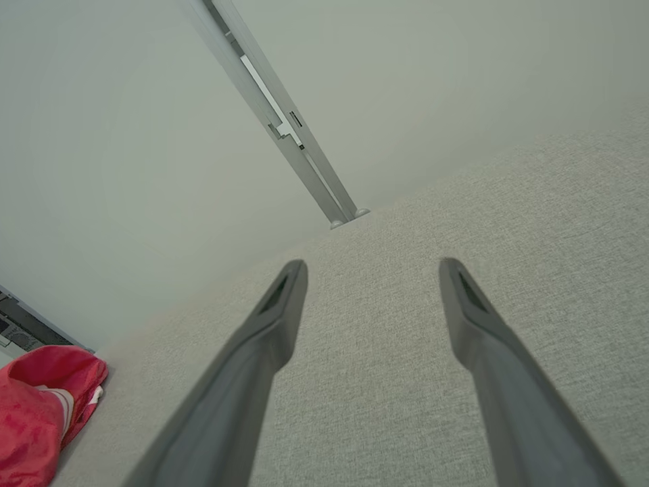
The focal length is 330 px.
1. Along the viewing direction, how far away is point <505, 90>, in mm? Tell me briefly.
The estimated depth of point <505, 90> from the camera is 622 mm.
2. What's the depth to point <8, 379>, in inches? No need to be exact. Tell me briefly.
Point <8, 379> lies at roughly 15 in from the camera.
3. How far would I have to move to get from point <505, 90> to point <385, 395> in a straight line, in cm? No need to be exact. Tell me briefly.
The direct distance between point <505, 90> and point <385, 395> works out to 66 cm.
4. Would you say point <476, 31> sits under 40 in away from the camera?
yes
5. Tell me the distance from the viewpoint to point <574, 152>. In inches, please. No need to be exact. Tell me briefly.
Relative to the camera, point <574, 152> sits at a depth of 12 in.
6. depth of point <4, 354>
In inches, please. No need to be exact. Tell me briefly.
The estimated depth of point <4, 354> from the camera is 33 in.
